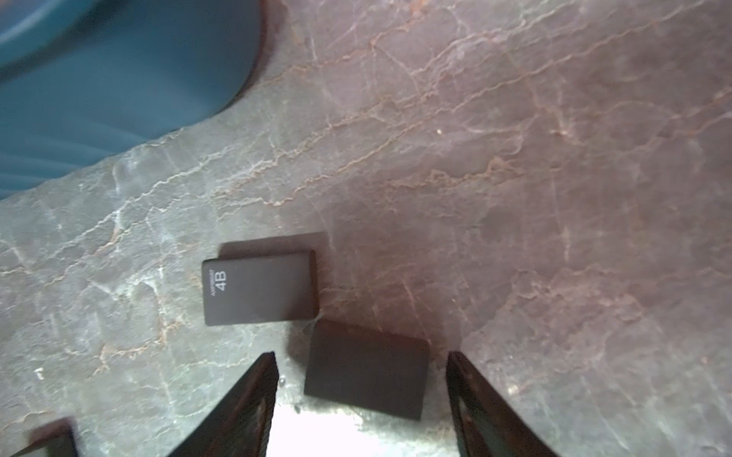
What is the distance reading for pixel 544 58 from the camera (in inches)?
4.01

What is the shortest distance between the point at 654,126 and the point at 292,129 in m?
0.142

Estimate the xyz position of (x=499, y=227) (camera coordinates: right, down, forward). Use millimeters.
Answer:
(54, 1, 101)

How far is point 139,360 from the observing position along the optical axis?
11.4 cm

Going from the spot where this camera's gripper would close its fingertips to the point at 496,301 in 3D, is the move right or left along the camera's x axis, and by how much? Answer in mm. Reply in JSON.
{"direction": "right", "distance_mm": 52}

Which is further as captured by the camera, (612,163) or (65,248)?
(65,248)

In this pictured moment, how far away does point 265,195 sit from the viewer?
111mm

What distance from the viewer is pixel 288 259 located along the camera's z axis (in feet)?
0.326

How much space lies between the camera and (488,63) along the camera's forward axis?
0.104 meters

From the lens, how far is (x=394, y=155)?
0.349ft

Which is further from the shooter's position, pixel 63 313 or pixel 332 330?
pixel 63 313

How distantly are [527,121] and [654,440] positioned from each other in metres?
0.119

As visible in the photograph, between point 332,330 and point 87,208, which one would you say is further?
point 87,208

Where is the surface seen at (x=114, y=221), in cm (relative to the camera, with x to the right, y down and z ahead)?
(-11.4, -0.1, 11.8)

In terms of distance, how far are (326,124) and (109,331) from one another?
0.430ft

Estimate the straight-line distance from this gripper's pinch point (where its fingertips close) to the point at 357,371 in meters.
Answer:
0.003

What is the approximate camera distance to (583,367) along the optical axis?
97 millimetres

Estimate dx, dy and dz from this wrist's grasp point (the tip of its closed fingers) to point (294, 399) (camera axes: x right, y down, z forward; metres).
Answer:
(-0.029, 0.018, 0.012)

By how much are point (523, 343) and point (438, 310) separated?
3.4 centimetres

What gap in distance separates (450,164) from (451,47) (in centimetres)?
4.6

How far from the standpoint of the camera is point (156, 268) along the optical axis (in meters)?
0.115

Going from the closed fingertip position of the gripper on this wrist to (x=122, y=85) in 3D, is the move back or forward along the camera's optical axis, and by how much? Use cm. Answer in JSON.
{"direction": "back", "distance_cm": 2.4}

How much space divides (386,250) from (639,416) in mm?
108

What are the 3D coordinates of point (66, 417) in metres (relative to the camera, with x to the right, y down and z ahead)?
(-0.134, 0.082, 0.116)

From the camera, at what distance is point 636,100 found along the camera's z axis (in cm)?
9.8
